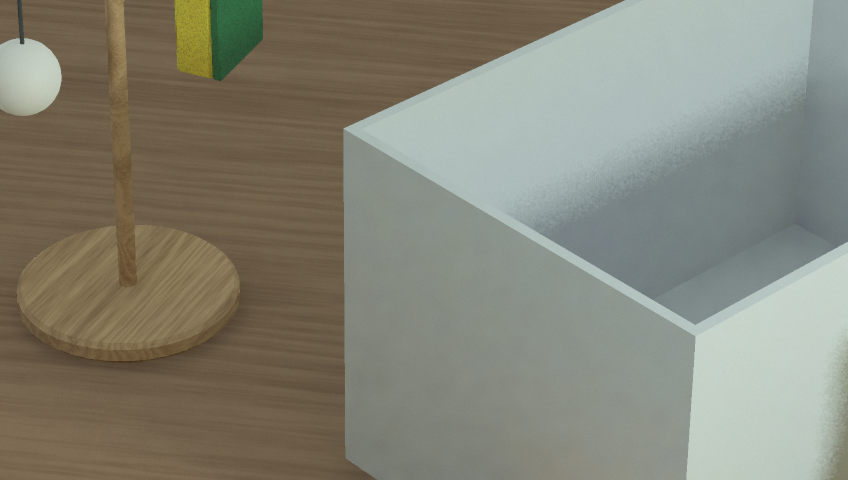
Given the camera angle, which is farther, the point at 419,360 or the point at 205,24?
the point at 205,24

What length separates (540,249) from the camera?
5.368 feet

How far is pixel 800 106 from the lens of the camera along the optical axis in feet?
6.57

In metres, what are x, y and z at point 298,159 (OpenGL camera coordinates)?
(-0.082, 0.053, -2.120)

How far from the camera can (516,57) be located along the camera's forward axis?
1793 mm

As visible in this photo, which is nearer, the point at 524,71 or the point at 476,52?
the point at 524,71

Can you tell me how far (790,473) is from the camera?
66.21 inches

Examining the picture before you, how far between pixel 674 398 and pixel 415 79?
651mm

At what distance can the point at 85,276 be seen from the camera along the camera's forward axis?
1.98 m

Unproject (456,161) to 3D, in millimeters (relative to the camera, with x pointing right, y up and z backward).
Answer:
(18, 44, -1794)

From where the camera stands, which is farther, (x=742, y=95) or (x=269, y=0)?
(x=269, y=0)

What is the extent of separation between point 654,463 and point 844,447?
132 mm

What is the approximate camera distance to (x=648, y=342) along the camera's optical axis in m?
1.60

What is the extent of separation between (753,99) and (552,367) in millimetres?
362

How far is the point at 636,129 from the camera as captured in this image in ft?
6.22

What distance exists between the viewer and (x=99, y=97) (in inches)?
86.00

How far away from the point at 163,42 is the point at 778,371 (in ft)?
2.43

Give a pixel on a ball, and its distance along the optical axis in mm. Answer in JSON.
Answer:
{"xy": [27, 77], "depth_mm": 1766}
